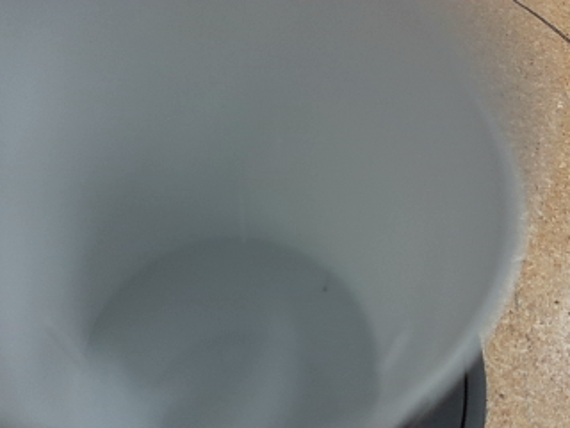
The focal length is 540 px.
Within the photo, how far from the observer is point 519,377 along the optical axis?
0.542ft

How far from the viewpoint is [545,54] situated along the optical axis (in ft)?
0.812

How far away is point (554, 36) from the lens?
255 millimetres

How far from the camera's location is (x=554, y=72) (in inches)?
9.49

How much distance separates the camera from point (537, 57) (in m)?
0.246

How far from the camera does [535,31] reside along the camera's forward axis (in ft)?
0.841

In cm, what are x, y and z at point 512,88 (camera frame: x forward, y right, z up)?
(23.2, 9.2, 5.3)

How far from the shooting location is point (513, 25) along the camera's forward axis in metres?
0.258

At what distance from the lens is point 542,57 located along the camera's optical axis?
0.807ft

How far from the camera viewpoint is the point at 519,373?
0.166 metres
